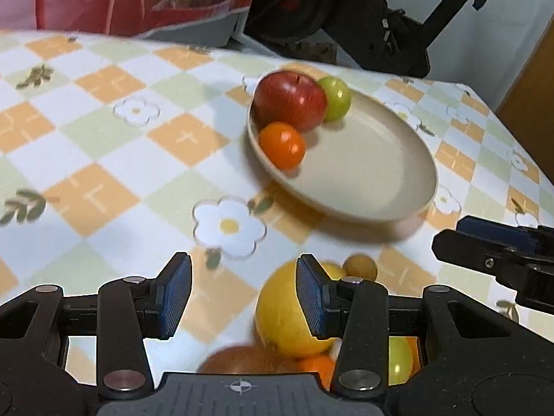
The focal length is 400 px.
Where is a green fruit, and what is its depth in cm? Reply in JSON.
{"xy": [335, 99], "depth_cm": 39.4}
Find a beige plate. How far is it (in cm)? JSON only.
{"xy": [373, 175], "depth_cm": 37.2}
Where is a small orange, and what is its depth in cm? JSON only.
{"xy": [282, 145], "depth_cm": 32.9}
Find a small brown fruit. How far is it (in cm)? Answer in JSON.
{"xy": [359, 265], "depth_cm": 26.6}
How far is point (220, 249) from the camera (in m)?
0.280
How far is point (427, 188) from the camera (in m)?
0.350
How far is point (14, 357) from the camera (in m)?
0.060
